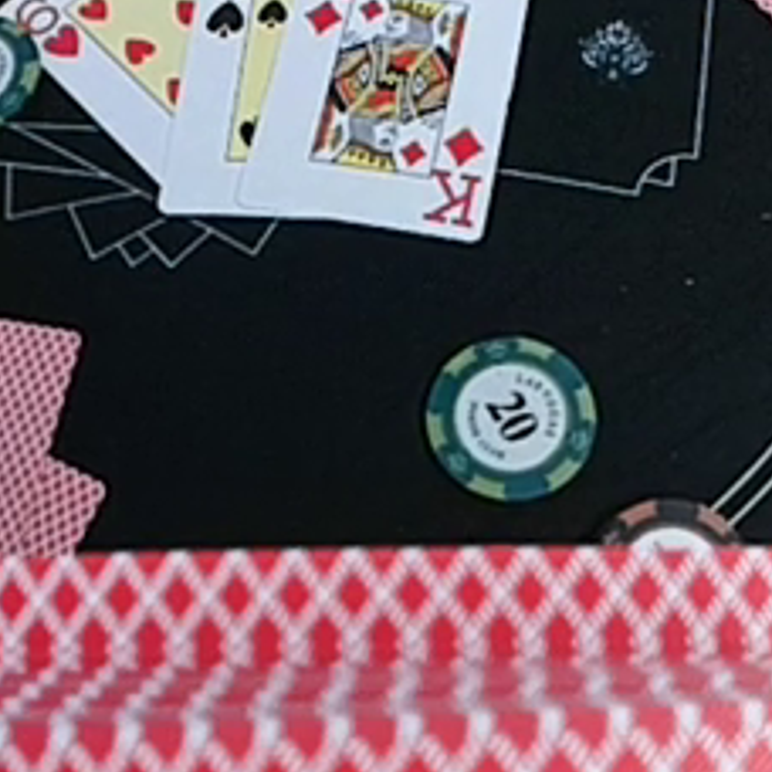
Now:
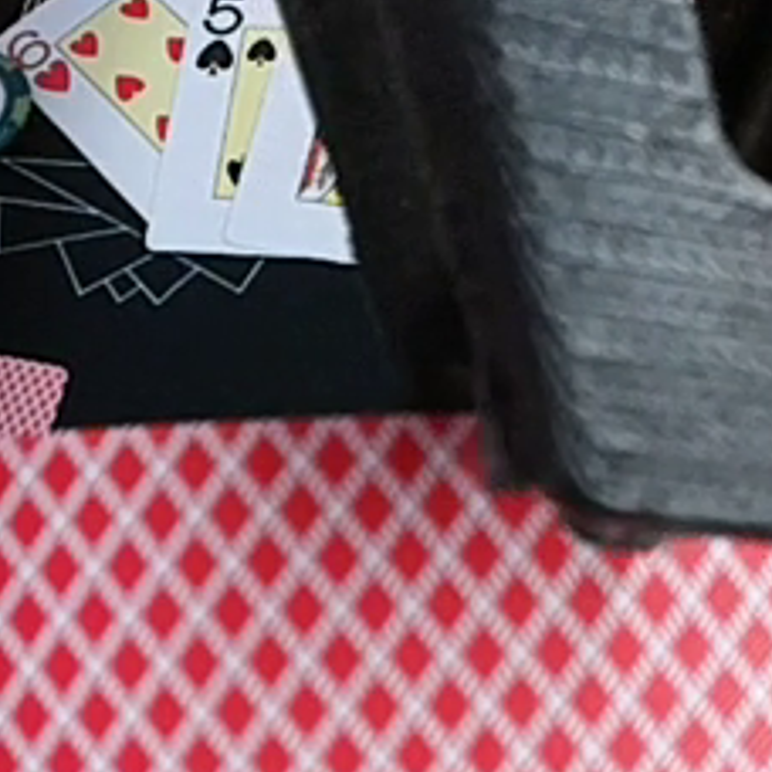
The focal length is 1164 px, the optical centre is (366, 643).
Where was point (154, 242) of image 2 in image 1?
[167, 205]
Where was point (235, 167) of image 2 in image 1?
[248, 129]
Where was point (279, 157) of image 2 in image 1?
[291, 118]
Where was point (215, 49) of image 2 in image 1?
[225, 11]
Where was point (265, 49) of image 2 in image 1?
[276, 10]
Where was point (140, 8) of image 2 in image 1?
out of view
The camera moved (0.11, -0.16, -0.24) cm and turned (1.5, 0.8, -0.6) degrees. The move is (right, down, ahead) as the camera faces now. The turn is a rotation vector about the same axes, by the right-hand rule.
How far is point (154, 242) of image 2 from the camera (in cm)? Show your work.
Same point in image 1: (167, 205)
Lens distortion: too large to triangulate
Depth by eye ≈ 28.6 cm
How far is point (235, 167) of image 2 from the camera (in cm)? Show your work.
Same point in image 1: (248, 129)
Lens distortion: too large to triangulate
Depth by eye ≈ 28.7 cm
